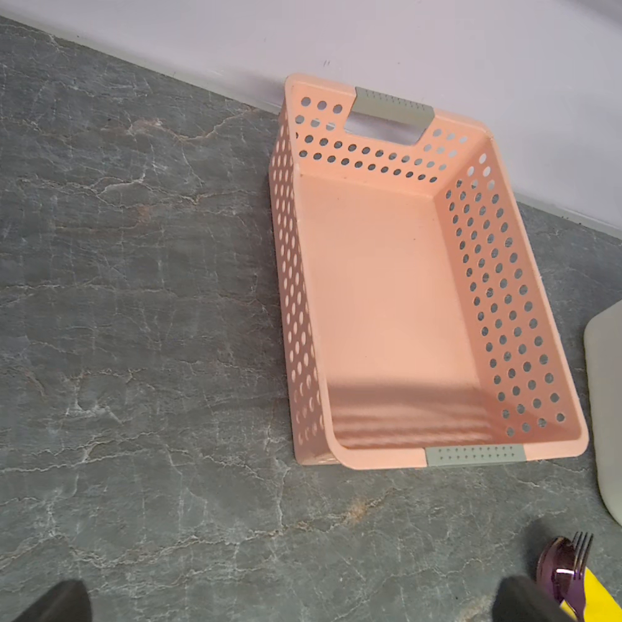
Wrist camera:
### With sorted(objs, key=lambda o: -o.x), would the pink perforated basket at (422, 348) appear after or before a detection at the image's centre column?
before

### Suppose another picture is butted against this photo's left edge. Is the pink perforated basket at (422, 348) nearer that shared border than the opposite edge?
no

